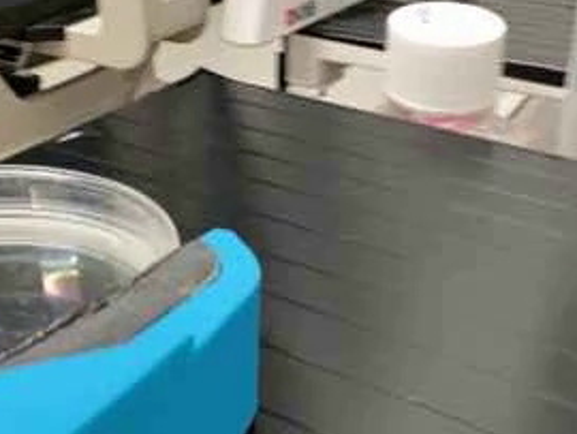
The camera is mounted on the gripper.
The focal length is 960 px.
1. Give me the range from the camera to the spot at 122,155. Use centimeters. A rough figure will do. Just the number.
30
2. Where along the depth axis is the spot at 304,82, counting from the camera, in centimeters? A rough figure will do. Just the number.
43
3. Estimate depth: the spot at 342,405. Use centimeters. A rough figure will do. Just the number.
18
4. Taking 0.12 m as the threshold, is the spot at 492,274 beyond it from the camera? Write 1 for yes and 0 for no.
1
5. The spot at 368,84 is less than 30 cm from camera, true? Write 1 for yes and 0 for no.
0
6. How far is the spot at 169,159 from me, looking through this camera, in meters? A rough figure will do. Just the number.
0.29
